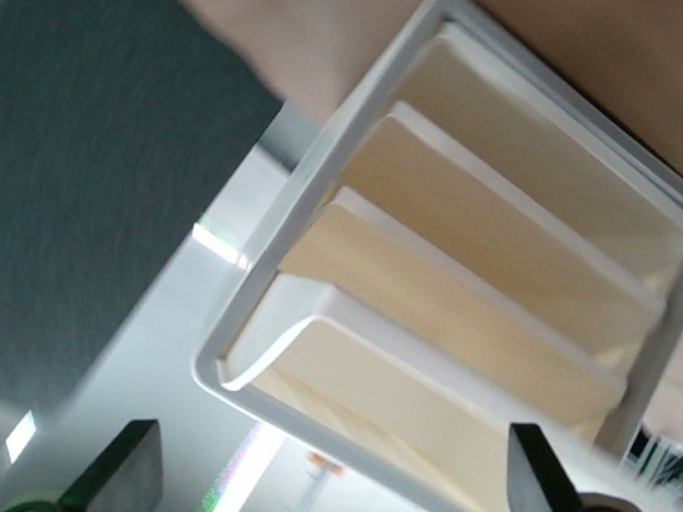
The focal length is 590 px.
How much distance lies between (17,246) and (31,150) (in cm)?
40.2

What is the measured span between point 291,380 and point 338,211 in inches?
4.36

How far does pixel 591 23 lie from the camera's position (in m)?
0.327

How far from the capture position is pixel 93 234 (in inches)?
104.28

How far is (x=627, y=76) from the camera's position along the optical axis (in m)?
0.348

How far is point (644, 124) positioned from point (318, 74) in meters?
0.367

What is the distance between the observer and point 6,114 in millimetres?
2368

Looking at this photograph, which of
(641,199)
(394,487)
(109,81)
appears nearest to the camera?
(394,487)

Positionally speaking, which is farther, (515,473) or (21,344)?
(21,344)

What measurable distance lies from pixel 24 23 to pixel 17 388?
60.23 inches

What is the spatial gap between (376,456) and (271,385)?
7.6 centimetres

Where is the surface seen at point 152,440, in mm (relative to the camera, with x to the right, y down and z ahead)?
(-46, 45, 149)

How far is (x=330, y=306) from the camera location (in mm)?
275

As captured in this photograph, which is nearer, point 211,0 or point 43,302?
point 211,0

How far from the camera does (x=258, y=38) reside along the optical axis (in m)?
0.657

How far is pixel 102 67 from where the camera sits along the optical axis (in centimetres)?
249.9

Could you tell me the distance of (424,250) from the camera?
14.38 inches

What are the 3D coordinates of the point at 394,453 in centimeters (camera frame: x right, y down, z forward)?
(3.3, 12.2, 36.8)

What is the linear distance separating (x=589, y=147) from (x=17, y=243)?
2593 mm

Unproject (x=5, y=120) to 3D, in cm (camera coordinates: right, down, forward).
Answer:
(-133.6, -54.1, 237.0)

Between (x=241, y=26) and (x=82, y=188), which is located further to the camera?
(x=82, y=188)

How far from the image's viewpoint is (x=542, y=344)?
404mm

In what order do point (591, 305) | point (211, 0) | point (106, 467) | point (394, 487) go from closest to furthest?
point (106, 467)
point (394, 487)
point (591, 305)
point (211, 0)
